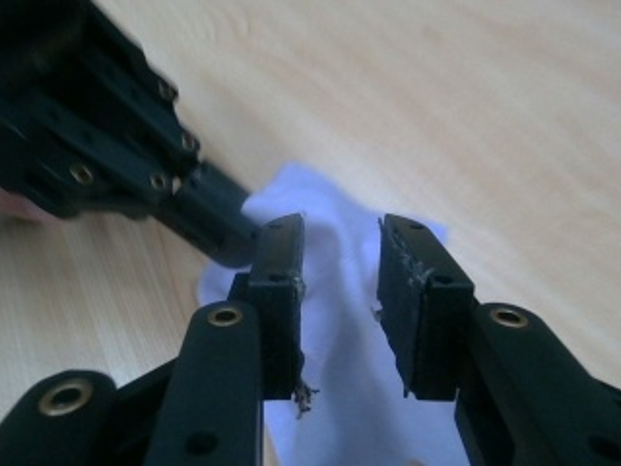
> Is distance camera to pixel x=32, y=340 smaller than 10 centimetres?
no
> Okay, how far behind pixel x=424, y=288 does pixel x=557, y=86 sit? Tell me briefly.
Roughly 20.6 centimetres.
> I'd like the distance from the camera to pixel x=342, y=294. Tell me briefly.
Close to 18.7 centimetres.
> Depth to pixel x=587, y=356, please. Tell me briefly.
Close to 17.6 centimetres.
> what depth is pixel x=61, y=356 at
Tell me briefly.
Maybe 17.9 centimetres.
